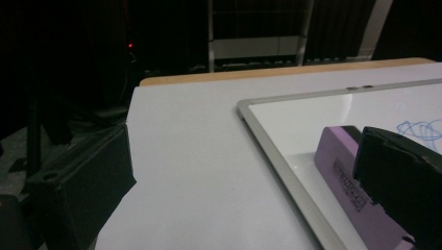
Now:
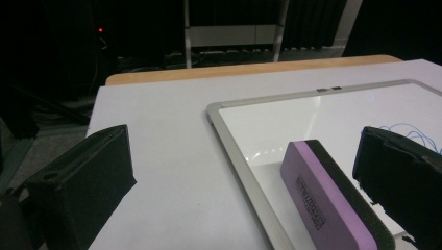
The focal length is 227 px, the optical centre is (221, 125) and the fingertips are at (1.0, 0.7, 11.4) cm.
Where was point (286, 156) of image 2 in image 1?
[320, 144]
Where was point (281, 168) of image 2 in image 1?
[315, 157]
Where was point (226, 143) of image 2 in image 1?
[258, 135]
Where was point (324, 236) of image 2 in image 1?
[366, 217]
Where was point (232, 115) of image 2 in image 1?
[263, 110]
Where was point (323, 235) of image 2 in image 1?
[365, 216]
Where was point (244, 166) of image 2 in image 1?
[277, 154]
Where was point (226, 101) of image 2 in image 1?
[256, 98]
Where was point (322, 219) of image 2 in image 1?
[364, 199]
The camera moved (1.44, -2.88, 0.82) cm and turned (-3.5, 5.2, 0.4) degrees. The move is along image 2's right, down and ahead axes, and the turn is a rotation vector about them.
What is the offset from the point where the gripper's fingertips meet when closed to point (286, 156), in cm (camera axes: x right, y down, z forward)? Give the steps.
Match in image 1: (320, 144)
Lens distortion: small
With the camera's turn undone = (320, 144) rotated by (3.5, -5.2, -0.4) degrees = (296, 129)
Shift in y = 129 - 156 = -27 px
Pixels from centre = 129 - 125 = 4 px
Depth = (focal length * move down - pixels from centre * move ahead) / shift = (227 * (-2.88) - 4 * 0.82) / (-27) = (-653.76 - 3.28) / (-27) = -657.04 / (-27) = 24.3 cm
Right of the camera = (x - centre x) * depth / focal length = (286 - 221) * 24.3 / 227 = 7.0 cm
Down from the camera = (y - centre y) * depth / focal length = (156 - 125) * 24.3 / 227 = 3.3 cm
Offset = (right, down, depth) - fingertips = (7.0, 3.3, 24.3) - (1.0, 0.7, 11.4) = (6.0, 2.6, 12.9) cm
Between the fingers? no
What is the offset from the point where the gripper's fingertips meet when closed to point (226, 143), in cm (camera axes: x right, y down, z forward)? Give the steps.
Match in image 1: (258, 135)
Lens distortion: small
With the camera's turn undone = (258, 135) rotated by (3.5, -5.2, -0.4) degrees = (237, 121)
Shift in y = 121 - 143 = -22 px
Pixels from centre = 121 - 125 = -4 px
Depth = (focal length * move down - pixels from centre * move ahead) / shift = (227 * (-2.88) - (-4) * 0.82) / (-22) = (-653.76 - (-3.28)) / (-22) = -650.48 / (-22) = 29.6 cm
Right of the camera = (x - centre x) * depth / focal length = (226 - 221) * 29.6 / 227 = 0.7 cm
Down from the camera = (y - centre y) * depth / focal length = (143 - 125) * 29.6 / 227 = 2.3 cm
Offset = (right, down, depth) - fingertips = (0.7, 2.3, 29.6) - (1.0, 0.7, 11.4) = (-0.3, 1.6, 18.2) cm
Between the fingers? no
